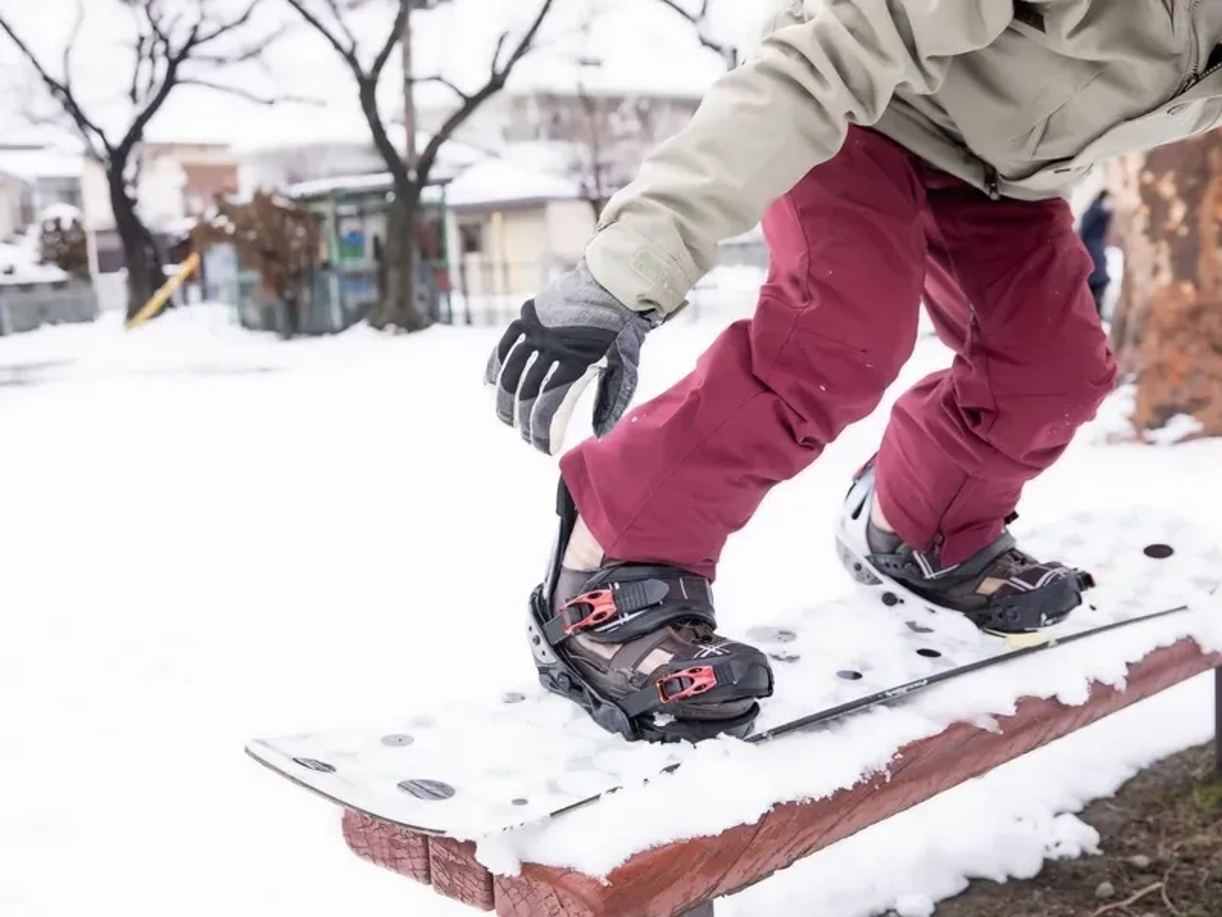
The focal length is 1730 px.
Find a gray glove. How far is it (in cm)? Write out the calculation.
Location: (567, 359)
Edge pixels: (514, 427), (614, 298)
Span in pixels = √((614 − 514)² + (427 − 298)²) = 163 px
Physical span ≈ 16.8 cm
Distance from the camera = focal length × physical span / span in pixels = 1730 × 16.8 / 163 = 178.3 cm
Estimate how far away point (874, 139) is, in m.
2.10
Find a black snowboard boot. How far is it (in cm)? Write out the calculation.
Location: (642, 647)
Edge pixels: (541, 586), (752, 720)
Span in pixels = √((752 − 541)² + (720 − 586)²) = 250 px
Physical span ≈ 29.1 cm
Distance from the camera = focal length × physical span / span in pixels = 1730 × 29.1 / 250 = 201.4 cm
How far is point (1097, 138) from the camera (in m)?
2.01
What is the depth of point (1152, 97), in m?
1.98
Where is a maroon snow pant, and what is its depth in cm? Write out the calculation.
Location: (854, 361)
Edge pixels: (584, 517), (1083, 251)
Span in pixels = √((1083 − 584)² + (517 − 251)²) = 565 px
Physical span ≈ 67.6 cm
Distance from the camera = focal length × physical span / span in pixels = 1730 × 67.6 / 565 = 207.0 cm
